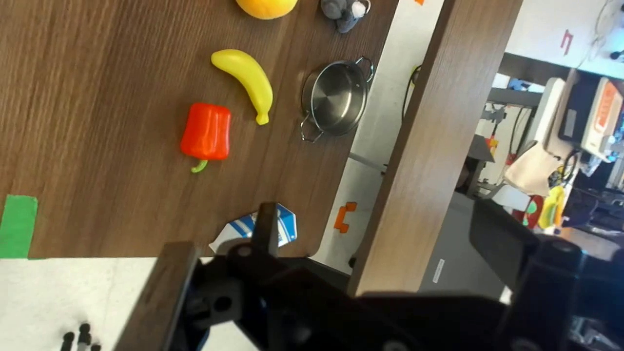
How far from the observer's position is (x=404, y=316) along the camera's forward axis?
3.44 inches

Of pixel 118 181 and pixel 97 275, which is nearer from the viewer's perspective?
pixel 118 181

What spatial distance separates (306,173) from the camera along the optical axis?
506 millimetres

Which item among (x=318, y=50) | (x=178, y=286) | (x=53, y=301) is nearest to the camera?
(x=178, y=286)

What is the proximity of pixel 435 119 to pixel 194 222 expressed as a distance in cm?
30.6

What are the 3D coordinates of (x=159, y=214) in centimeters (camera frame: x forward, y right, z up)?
(39.9, -17.1, -4.2)

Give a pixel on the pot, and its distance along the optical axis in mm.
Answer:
(337, 99), 494 mm

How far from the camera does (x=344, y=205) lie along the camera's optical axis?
1.529m

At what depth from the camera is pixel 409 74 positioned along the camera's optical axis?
1.548m

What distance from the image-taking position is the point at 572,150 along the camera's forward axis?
119.3cm

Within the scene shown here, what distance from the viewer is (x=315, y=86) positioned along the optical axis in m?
0.451

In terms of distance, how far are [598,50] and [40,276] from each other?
11.223ft

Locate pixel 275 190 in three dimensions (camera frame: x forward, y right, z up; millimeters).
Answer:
(483, -50, -18)

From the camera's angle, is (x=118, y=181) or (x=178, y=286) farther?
(x=118, y=181)

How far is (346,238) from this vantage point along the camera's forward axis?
1.594 m

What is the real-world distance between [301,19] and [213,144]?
18.9 centimetres

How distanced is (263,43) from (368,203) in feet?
4.173

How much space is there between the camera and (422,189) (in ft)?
1.426
